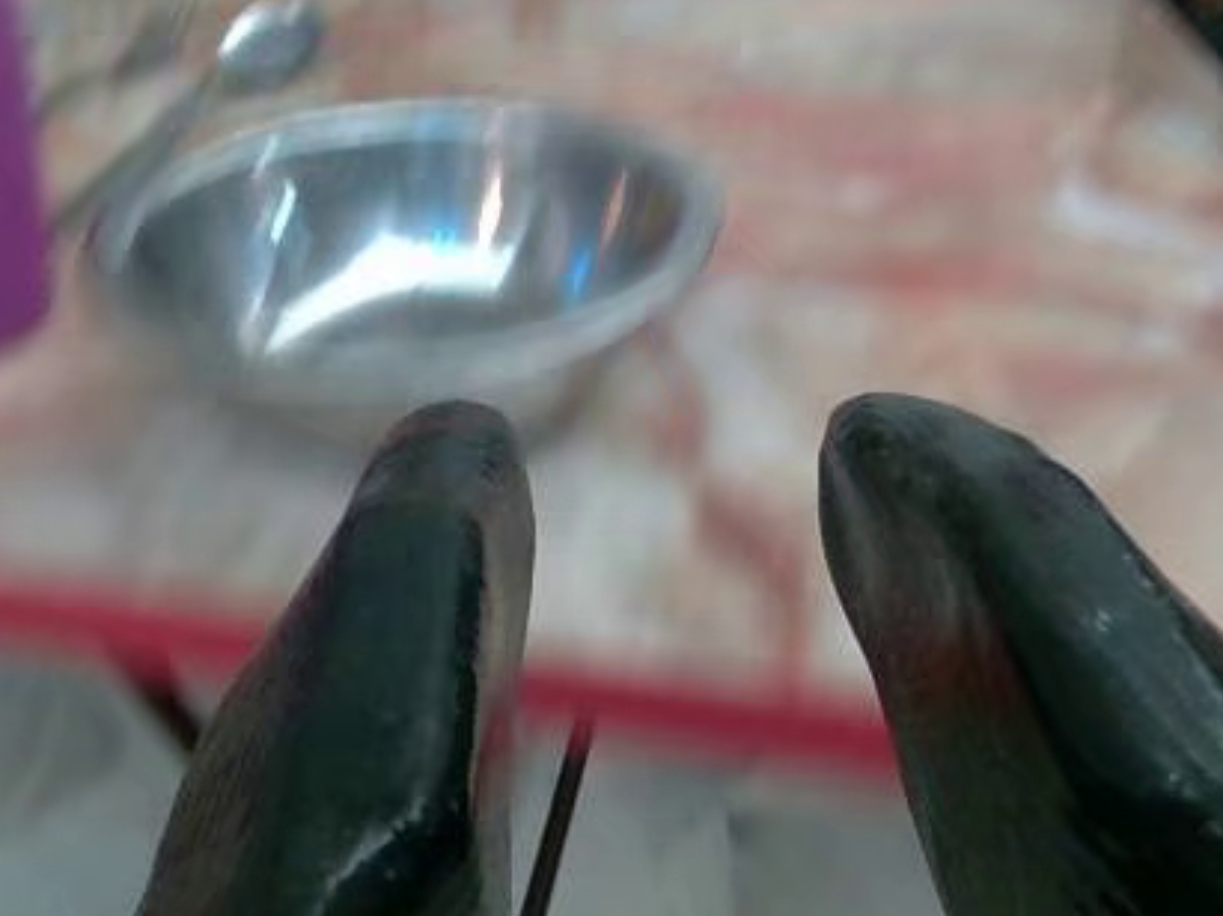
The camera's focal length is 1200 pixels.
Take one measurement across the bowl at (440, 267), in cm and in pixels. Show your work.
Physical span ≈ 11.7 cm
Opposite edges: (97, 280), (710, 257)
Span in the image = √((710 - 97)² + (280 - 257)²) = 613 px
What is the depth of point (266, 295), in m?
0.268
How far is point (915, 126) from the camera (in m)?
0.401
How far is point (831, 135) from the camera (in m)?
0.395
